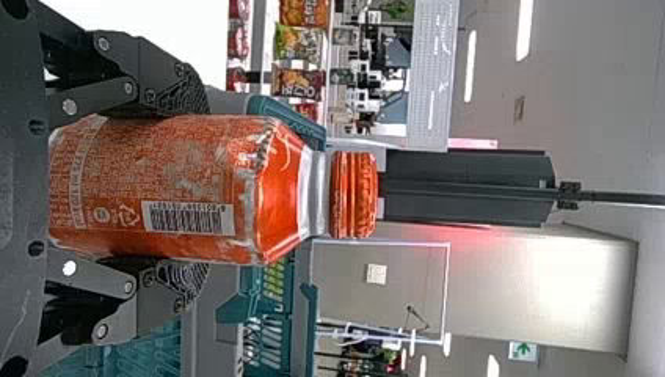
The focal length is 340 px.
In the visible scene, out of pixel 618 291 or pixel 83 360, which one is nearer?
pixel 83 360

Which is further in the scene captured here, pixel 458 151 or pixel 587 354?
pixel 587 354

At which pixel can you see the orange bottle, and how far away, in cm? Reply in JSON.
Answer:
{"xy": [157, 189], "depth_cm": 12.7}

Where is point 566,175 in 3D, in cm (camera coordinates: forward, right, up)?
(285.6, 198.7, 10.2)

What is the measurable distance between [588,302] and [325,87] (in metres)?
2.08

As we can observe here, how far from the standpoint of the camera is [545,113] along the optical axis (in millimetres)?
3344

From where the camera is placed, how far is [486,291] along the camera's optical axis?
7.119 feet

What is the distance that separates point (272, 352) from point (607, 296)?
2.37m

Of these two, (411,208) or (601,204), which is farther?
(601,204)

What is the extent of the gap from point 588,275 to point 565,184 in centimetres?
111.4

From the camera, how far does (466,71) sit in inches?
222.91

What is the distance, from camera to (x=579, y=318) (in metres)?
2.10

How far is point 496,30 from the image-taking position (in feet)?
15.66

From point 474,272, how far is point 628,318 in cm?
93.4

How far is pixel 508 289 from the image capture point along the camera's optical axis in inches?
84.63

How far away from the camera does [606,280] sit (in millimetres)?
2071

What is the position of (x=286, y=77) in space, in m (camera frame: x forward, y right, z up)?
(1.549, -0.212, 0.499)

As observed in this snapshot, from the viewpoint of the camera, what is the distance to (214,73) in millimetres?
672
